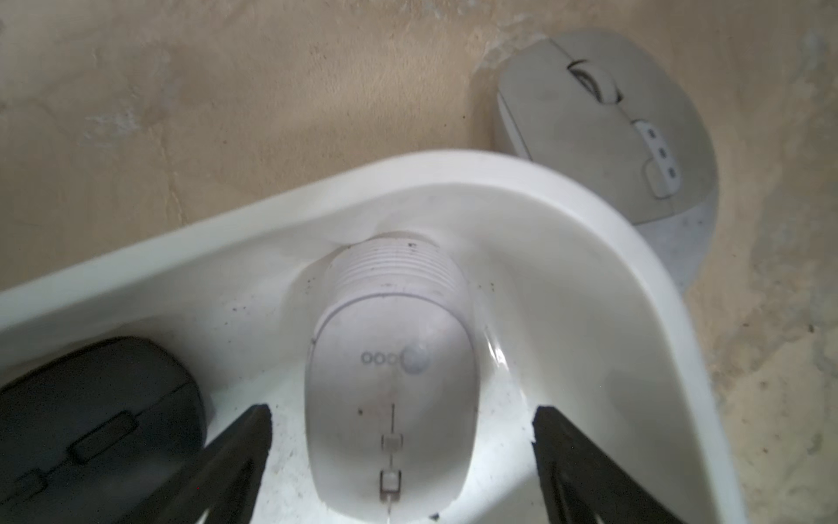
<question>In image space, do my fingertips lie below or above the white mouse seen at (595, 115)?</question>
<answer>Below.</answer>
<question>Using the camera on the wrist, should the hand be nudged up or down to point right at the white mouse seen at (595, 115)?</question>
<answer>Up.</answer>
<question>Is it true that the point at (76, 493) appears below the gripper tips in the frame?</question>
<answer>Yes.</answer>
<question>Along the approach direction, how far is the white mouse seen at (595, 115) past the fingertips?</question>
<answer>33 mm.</answer>
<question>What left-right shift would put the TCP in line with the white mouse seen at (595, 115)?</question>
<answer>56 mm to the right.</answer>
